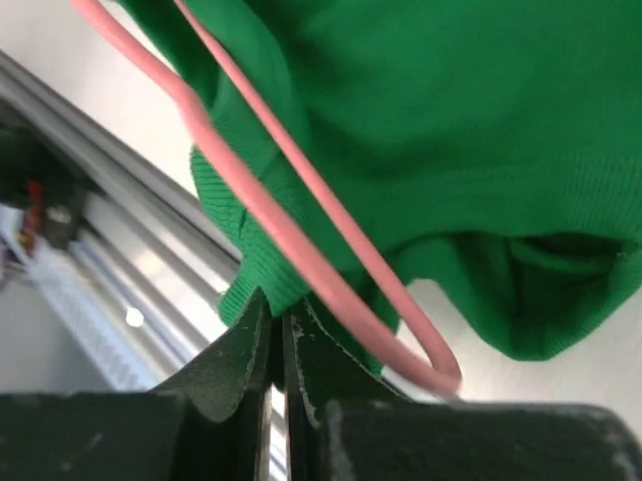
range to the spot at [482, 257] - 0.18 m
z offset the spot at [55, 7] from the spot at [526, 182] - 0.23 m
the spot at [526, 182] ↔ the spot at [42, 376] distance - 0.42 m
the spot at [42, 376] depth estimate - 0.42 m
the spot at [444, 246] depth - 0.18 m
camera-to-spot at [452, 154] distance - 0.18 m
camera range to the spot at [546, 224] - 0.16 m
